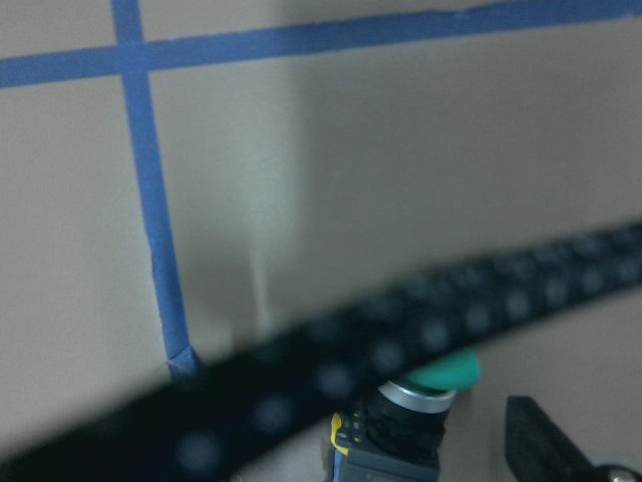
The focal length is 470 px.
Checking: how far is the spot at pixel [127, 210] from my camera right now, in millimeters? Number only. 156
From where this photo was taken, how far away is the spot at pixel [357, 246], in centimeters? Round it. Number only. 16
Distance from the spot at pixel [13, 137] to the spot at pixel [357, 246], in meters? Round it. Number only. 0.12
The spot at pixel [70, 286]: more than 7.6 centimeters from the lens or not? Yes
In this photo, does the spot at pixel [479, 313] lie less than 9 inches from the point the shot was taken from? Yes
